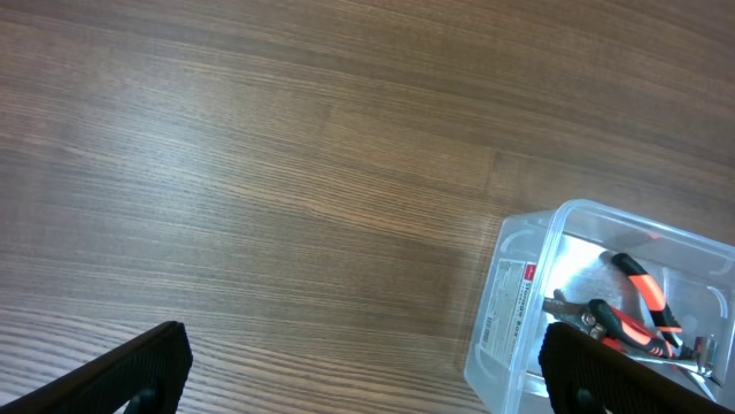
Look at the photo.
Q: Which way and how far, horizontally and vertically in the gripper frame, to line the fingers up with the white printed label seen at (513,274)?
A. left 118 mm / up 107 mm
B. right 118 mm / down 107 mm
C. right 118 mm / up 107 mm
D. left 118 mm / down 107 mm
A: B
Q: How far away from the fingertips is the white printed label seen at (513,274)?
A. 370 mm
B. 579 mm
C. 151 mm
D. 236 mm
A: D
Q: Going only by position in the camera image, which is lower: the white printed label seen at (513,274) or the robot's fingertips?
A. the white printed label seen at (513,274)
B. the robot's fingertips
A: B
